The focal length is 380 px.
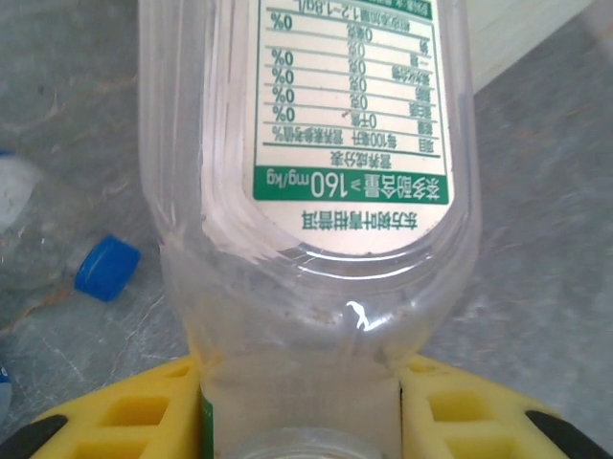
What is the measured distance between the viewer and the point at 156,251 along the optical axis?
0.22m

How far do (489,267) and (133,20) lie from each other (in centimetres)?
32.2

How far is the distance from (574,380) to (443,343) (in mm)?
115

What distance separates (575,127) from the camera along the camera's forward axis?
1.239ft

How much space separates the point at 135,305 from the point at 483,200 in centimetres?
27.1

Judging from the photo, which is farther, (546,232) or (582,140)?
(582,140)

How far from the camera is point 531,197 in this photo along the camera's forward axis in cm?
32.8

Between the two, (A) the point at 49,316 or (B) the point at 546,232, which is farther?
(B) the point at 546,232

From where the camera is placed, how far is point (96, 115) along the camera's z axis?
9.37 inches

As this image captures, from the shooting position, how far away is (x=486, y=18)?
153mm

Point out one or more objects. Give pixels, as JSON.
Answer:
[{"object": "clear bottle", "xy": [316, 191]}]

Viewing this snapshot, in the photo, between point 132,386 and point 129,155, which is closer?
point 132,386

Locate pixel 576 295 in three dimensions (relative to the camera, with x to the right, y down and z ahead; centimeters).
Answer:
(22.7, 5.4, 30.8)

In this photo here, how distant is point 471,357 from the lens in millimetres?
262

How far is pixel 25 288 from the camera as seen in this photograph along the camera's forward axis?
0.18m

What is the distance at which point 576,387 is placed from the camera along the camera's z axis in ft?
0.92

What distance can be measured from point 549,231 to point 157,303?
31.7 centimetres

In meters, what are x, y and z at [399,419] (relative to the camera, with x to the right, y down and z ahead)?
(0.016, 0.032, 0.063)
